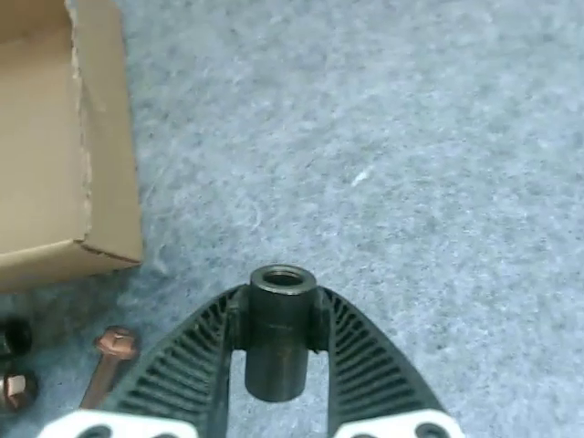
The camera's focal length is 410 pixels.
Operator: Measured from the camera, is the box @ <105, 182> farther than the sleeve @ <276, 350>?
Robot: yes
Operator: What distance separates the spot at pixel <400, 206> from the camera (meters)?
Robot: 0.201 meters
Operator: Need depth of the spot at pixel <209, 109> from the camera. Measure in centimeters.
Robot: 22.3 centimeters
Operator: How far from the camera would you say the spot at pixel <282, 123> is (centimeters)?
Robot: 21.7 centimeters
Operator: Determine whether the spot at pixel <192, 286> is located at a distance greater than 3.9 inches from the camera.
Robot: yes
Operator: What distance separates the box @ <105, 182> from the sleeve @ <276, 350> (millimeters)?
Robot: 117 millimeters
